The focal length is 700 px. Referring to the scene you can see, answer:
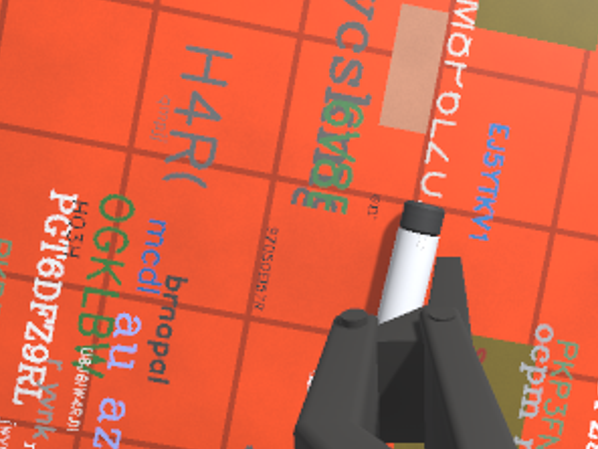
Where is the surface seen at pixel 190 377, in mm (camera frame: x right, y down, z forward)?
(-34, 49, 240)

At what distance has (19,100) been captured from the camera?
0.242 m

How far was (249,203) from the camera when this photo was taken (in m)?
0.233

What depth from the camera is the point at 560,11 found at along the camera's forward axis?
0.699 ft

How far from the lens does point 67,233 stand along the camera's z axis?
24.3cm

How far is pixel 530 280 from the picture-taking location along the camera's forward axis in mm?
221

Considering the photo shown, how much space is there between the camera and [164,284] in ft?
0.785

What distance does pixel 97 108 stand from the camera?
0.782 ft

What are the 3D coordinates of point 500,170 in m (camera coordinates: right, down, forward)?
(0.065, -0.017, 0.220)

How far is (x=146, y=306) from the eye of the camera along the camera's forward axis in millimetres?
241
